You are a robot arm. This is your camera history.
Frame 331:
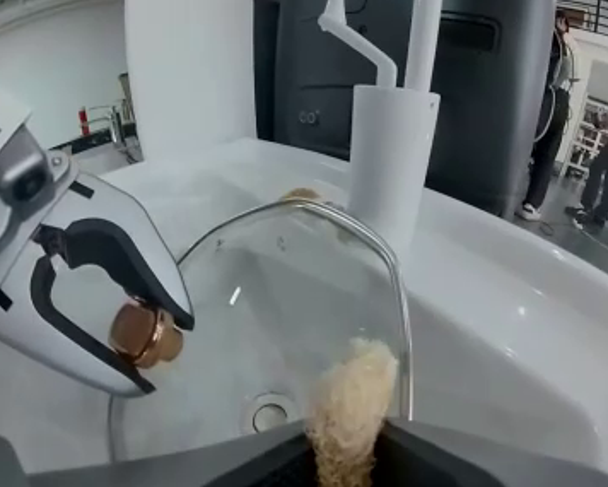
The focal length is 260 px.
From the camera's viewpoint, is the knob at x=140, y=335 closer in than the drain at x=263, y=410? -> yes
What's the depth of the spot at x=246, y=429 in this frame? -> The spot at x=246, y=429 sits about 23.2cm away.
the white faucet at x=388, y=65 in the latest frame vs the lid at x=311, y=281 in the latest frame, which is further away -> The lid lies farther out.
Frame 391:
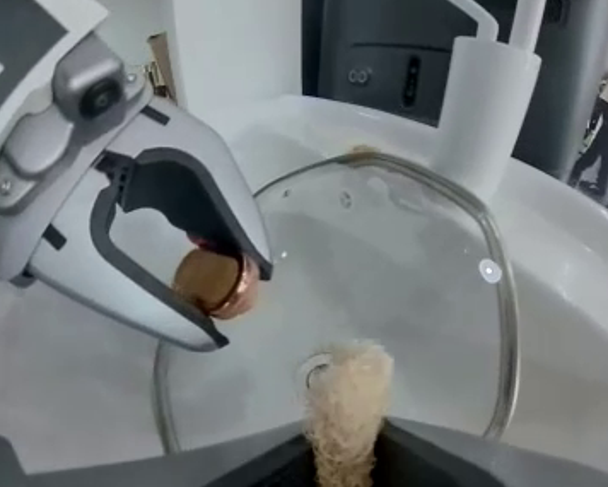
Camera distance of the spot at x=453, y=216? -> Close to 15.8cm.
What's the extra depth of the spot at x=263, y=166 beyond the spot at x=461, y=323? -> It's 22.6cm farther away.
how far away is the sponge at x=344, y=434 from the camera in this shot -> I'd say 6.8cm.
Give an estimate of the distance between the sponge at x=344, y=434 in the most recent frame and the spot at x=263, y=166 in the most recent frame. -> Looks like 36.3cm.
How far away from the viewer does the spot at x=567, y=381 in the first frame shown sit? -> It's about 8.0cm away.
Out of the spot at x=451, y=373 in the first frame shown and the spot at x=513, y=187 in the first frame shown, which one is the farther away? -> The spot at x=513, y=187 in the first frame shown lies farther out.
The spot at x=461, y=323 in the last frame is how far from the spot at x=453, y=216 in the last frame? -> It comes to 7.8cm.
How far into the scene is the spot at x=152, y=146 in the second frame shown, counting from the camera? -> About 11.9cm.
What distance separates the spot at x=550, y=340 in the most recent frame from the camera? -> It's about 10.0cm away.
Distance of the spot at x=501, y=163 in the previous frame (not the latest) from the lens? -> Maybe 34.1cm.
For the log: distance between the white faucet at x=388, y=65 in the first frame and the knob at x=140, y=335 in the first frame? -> Approximately 22.3cm.
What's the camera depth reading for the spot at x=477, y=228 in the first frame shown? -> Depth: 18.1cm.
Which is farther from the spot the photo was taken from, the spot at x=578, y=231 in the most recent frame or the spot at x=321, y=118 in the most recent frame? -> The spot at x=321, y=118 in the most recent frame, I'd say.
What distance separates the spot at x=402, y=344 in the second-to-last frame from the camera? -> About 11.9cm from the camera.
